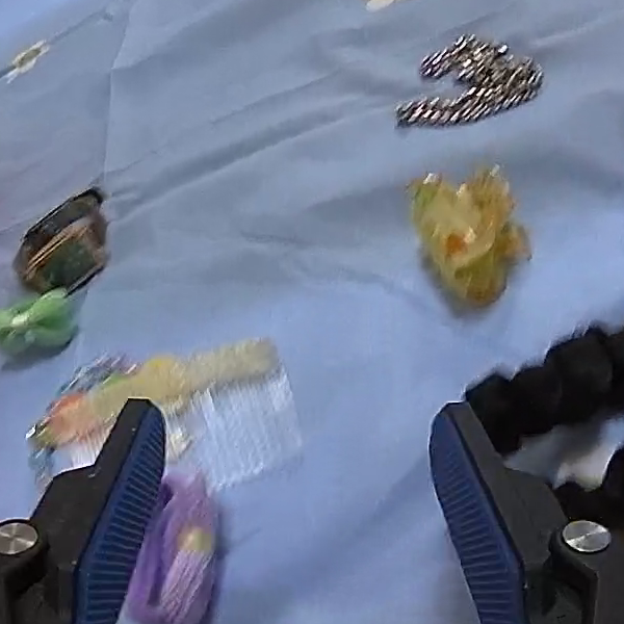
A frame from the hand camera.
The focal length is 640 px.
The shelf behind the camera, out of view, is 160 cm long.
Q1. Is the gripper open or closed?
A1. It is open.

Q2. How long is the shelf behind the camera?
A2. 160 cm

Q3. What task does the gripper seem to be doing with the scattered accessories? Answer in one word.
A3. Sorting

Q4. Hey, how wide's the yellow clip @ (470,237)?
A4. 33 mm

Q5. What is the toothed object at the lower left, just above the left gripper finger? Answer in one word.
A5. Comb

